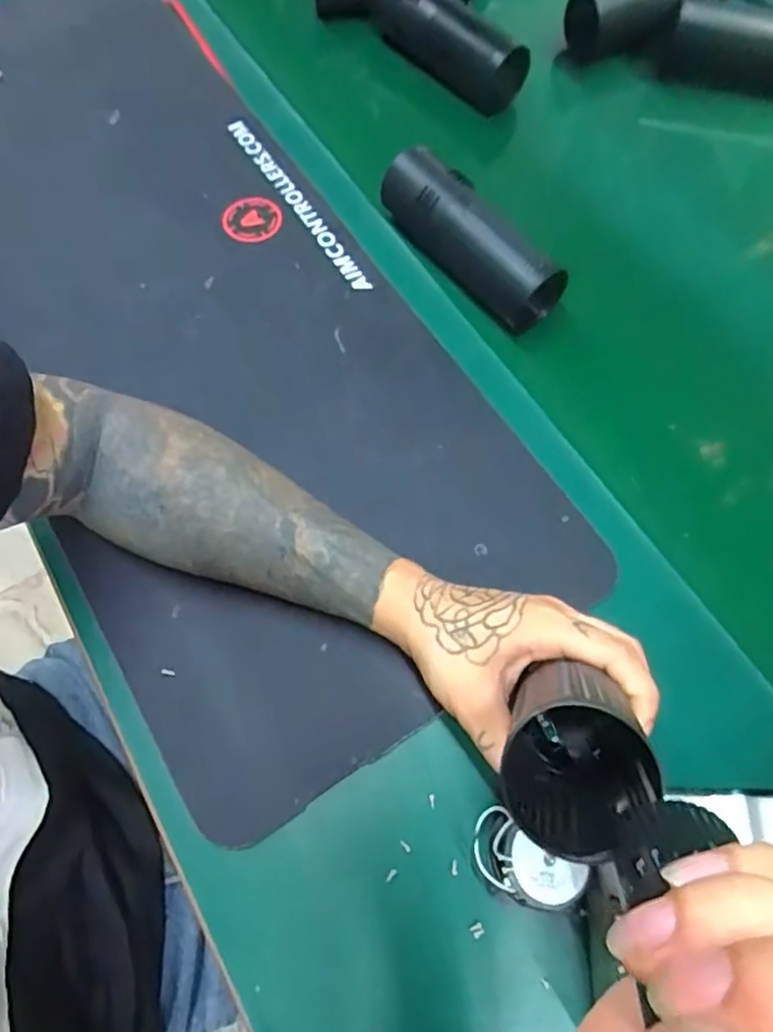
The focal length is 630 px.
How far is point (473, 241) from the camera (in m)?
0.474
